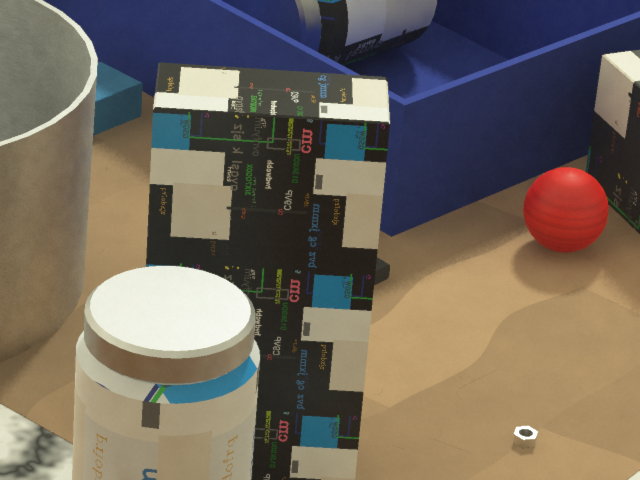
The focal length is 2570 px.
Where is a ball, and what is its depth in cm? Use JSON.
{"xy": [565, 209], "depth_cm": 127.3}
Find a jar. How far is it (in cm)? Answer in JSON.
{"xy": [166, 379], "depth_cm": 94.0}
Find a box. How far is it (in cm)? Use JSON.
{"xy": [281, 236], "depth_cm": 104.2}
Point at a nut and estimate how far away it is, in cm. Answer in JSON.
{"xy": [525, 437], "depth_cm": 114.5}
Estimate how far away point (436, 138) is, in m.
1.29
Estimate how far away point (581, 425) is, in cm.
116.6
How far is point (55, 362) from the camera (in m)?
1.18
